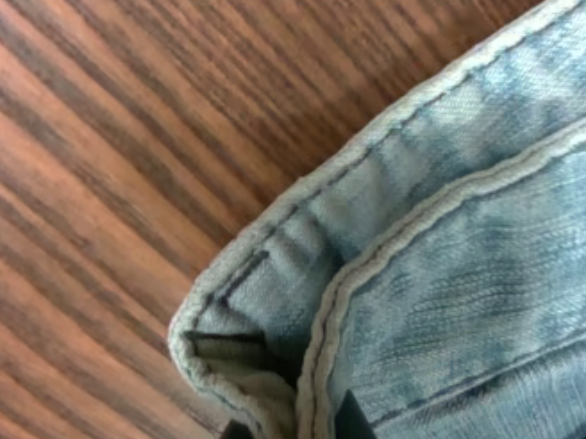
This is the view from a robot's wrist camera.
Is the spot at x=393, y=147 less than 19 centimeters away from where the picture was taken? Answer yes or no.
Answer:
Yes.
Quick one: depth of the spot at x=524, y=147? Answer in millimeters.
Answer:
97 millimeters.
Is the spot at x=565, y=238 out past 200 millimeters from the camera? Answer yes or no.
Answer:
No.
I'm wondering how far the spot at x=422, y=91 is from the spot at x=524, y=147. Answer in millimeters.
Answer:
23 millimeters.
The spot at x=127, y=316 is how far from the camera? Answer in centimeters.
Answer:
10.2 centimeters.
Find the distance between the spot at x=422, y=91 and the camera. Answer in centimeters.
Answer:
8.7 centimeters.
